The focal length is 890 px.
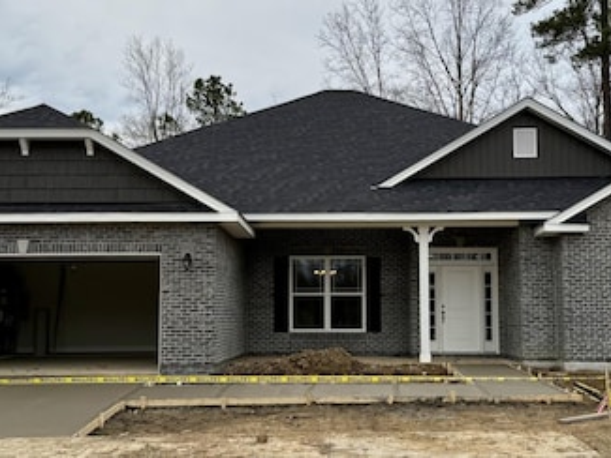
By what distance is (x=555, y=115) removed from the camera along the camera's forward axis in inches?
617

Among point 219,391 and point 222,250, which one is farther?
point 222,250

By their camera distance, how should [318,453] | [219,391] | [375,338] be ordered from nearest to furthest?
1. [318,453]
2. [219,391]
3. [375,338]

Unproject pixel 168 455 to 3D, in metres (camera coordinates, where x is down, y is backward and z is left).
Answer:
(2.02, -7.99, 1.22)

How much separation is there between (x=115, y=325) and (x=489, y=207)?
893 cm

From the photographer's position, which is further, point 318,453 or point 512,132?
point 512,132

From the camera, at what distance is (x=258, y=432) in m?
9.21

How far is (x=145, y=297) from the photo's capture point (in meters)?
19.4

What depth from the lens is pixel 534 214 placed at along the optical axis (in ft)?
47.2

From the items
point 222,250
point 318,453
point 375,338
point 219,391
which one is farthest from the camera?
point 375,338

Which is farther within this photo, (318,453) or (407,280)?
(407,280)

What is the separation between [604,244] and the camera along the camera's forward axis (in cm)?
1387

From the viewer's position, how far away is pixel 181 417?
1041 centimetres

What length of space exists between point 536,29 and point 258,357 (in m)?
17.0

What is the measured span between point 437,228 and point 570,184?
2.71 m

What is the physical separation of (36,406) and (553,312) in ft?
26.8

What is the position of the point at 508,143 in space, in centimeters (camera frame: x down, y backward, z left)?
(-155, -1609, -368)

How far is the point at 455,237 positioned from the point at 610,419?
6866mm

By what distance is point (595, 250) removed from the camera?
13886 mm

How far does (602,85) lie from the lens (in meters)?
27.6

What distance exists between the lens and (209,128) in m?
20.2

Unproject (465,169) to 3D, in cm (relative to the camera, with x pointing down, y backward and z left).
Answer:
(-107, -1609, -290)

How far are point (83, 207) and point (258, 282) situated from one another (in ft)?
14.5
